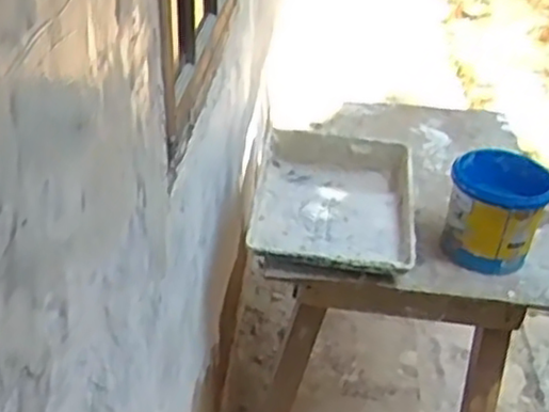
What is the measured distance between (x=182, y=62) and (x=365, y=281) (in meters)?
0.467

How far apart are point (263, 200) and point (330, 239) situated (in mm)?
158

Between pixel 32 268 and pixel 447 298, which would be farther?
pixel 447 298

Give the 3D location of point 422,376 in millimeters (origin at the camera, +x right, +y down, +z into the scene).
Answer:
(349, 400, 1802)

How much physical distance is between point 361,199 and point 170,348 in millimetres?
555

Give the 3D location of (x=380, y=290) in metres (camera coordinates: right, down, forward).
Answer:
(0.177, 0.142, 1.282)

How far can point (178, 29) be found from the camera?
1.081 metres

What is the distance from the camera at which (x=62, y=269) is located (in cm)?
58.8

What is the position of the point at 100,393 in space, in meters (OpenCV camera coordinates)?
(-0.168, 0.180, 0.730)

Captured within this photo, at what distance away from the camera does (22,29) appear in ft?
1.536

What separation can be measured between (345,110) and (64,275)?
4.030 feet

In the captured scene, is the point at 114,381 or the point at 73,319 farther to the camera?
the point at 114,381

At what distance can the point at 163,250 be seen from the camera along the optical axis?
0.949 meters

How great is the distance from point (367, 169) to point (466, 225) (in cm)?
30.0

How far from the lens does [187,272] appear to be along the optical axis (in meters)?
1.128

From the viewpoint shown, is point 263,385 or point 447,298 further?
point 263,385

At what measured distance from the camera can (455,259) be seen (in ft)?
4.478

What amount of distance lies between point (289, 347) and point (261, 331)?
47.5 cm

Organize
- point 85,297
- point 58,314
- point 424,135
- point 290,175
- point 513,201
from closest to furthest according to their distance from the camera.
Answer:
point 58,314 < point 85,297 < point 513,201 < point 290,175 < point 424,135

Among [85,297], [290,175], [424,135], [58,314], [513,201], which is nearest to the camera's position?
[58,314]

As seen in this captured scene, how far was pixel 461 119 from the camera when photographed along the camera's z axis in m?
1.807

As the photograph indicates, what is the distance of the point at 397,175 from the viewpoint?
1546 mm

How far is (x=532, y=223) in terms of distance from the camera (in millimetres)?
1283
